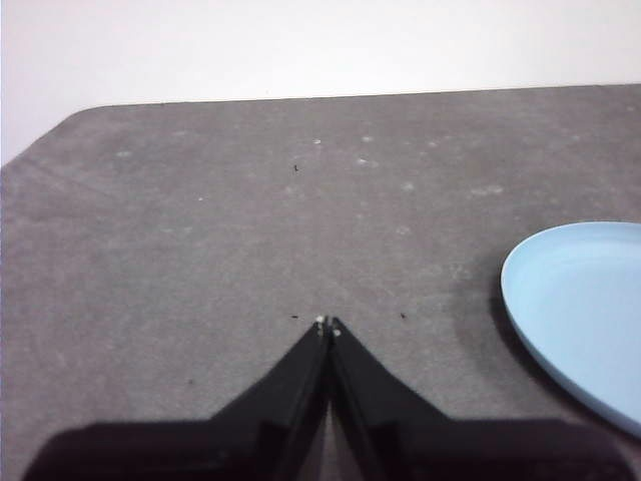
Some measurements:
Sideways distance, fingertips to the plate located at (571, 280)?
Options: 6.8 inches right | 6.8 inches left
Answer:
6.8 inches right
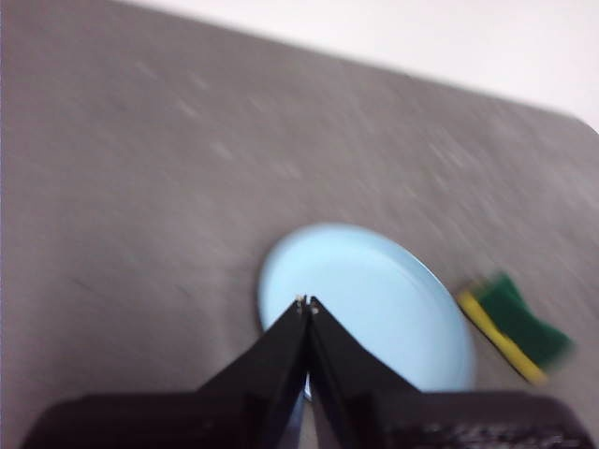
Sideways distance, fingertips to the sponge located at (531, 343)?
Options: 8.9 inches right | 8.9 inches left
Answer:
8.9 inches right
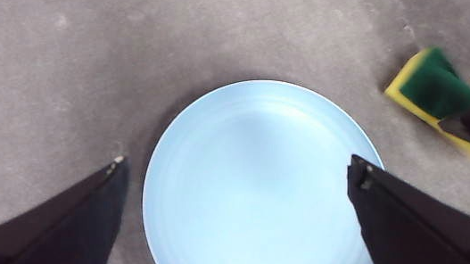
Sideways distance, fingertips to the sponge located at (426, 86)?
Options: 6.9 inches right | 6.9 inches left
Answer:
6.9 inches right
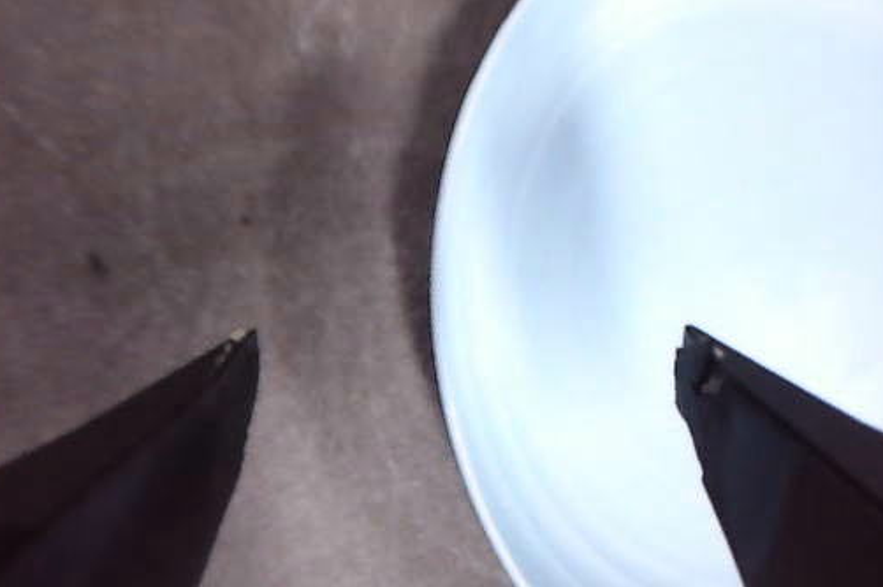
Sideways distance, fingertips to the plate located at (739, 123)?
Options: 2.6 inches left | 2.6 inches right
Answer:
2.6 inches right
